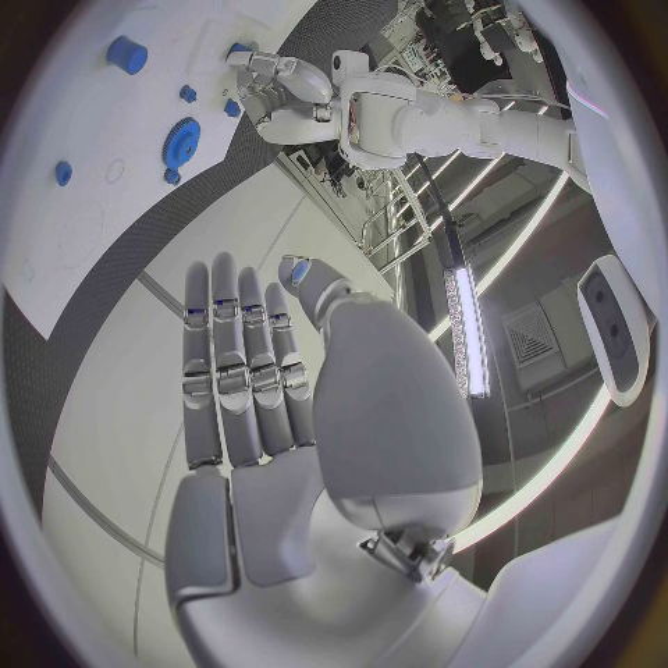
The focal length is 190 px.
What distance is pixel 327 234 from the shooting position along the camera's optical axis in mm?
1198

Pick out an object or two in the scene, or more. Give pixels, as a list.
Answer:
- blue cylinder [127, 53]
- gear [181, 139]

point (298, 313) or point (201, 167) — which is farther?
point (298, 313)

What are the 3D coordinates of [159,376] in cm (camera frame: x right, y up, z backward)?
(-103.1, -20.9, -87.2)

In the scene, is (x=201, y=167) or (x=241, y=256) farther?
(x=241, y=256)

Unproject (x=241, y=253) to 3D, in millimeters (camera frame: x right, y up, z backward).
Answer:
(-516, 386, -1024)

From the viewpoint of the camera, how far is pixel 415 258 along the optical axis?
92.01 inches

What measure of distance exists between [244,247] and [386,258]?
1638 millimetres

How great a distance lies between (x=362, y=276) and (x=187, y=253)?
1.123 meters

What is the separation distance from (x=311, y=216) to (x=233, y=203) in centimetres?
51.5

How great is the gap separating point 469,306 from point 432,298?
1685 mm

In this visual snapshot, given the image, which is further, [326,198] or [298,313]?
[326,198]

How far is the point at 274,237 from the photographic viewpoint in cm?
109.8

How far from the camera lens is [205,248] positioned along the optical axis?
942 millimetres

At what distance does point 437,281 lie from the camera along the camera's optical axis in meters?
1.970

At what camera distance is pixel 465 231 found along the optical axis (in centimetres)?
221.4

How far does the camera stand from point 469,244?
7.015 feet

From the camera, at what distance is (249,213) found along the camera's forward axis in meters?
1.030
